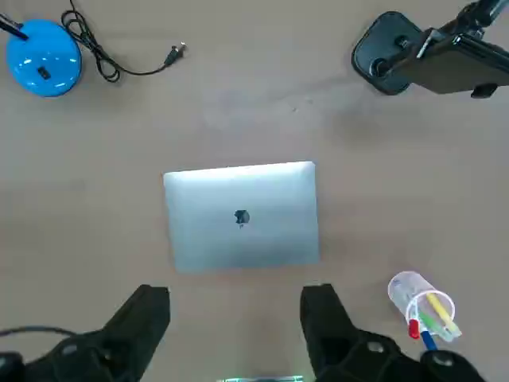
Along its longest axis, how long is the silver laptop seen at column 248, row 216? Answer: 30.2 cm
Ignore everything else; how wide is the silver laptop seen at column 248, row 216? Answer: 20.9 cm
